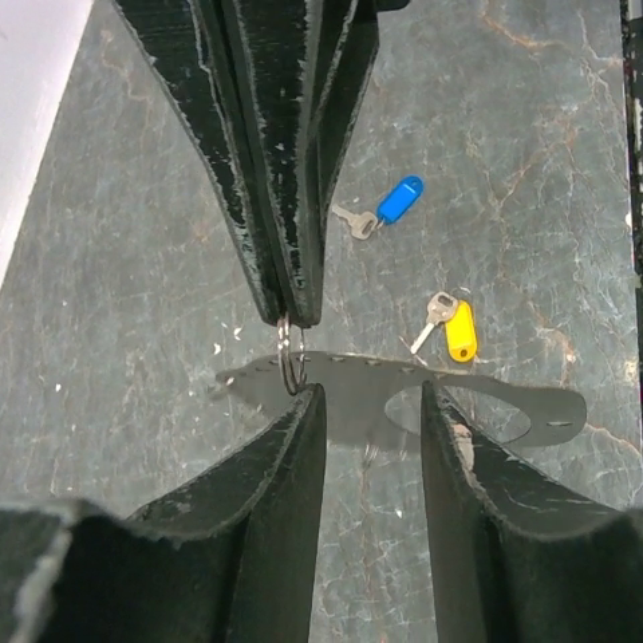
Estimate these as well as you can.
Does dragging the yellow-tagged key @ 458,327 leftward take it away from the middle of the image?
no
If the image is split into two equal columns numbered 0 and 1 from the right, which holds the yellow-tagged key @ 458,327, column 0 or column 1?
column 0
